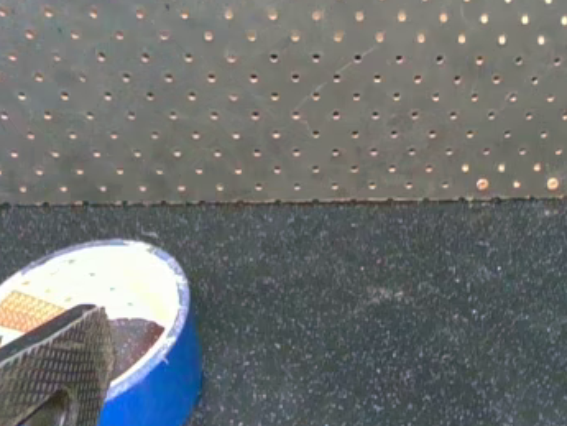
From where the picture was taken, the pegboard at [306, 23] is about 12.5 inches away.
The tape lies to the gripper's left.
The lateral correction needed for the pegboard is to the left.
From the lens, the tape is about 10.3 inches away.
